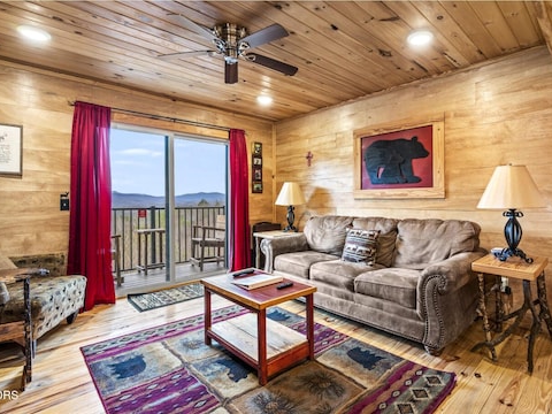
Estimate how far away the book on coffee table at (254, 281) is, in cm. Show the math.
Edges: (236, 285), (281, 276)
Physical size parallel to the image plane ≈ 34.5 cm
Size in pixels = √((281 - 236)² + (285 - 276)²) = 46 px
Focal length ≈ 310 px
Distance from the camera = focal length × physical size / size in pixels = 310 × 34.5 / 46 = 232.5 cm
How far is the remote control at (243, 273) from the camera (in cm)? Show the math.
Edges: (232, 275), (255, 270)
Physical size parallel to the image plane ≈ 20.3 cm
Size in pixels = √((255 - 232)² + (275 - 270)²) = 24 px
Distance from the camera = focal length × physical size / size in pixels = 310 × 20.3 / 24 = 262.2 cm
